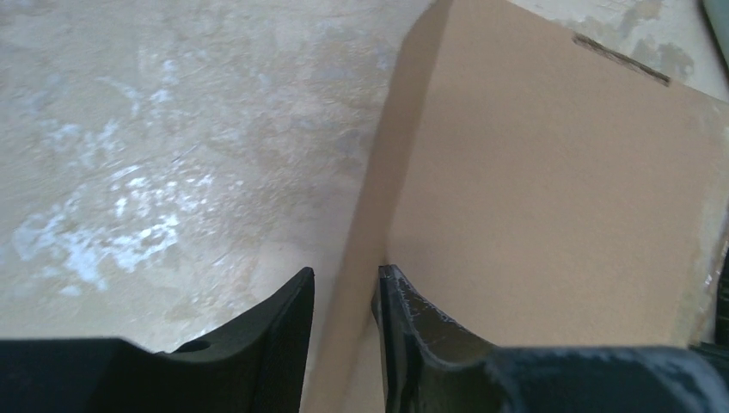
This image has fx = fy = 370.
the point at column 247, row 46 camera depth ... 18.7 cm
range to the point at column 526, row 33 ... 16.4 cm
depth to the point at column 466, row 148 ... 15.7 cm
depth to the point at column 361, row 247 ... 19.8 cm
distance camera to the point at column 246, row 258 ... 19.6 cm
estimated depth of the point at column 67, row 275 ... 17.4 cm
